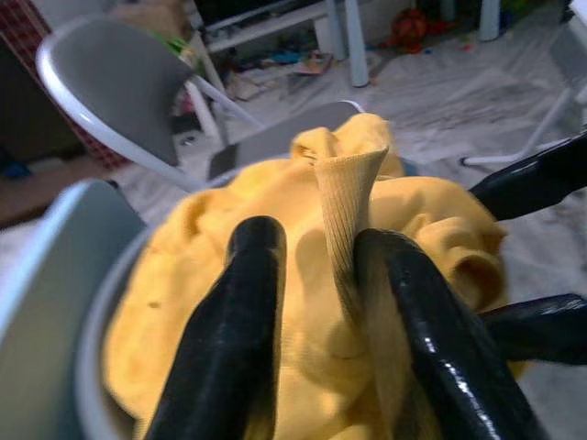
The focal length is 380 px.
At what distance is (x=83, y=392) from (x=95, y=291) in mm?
111

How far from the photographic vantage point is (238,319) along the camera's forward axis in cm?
6.0

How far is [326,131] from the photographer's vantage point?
32.0cm

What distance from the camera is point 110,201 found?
0.44 metres

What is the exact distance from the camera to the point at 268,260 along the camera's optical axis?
2.94 inches

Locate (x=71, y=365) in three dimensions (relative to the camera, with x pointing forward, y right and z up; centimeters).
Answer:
(30.4, -18.2, -12.0)

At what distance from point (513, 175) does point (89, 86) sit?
0.51 metres

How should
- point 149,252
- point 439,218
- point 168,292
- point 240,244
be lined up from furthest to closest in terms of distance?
point 149,252 → point 168,292 → point 439,218 → point 240,244

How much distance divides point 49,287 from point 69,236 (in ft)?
0.20

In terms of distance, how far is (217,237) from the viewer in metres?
0.24

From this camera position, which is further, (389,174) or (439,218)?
(389,174)

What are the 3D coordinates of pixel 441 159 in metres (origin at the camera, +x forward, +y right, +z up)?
(1.268, 0.503, 0.201)

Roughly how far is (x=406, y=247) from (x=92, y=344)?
1.023ft

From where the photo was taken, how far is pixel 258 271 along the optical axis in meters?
0.07

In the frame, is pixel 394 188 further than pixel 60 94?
No

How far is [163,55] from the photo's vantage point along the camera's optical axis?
0.76 metres

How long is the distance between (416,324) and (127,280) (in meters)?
0.36

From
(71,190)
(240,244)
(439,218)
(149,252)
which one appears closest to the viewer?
(240,244)

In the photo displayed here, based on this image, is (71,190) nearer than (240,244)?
No

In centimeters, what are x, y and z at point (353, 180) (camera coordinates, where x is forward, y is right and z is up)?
(9.3, 1.5, 1.0)

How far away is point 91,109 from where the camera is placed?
45.7cm

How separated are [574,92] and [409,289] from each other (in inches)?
38.48

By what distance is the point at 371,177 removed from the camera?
95mm
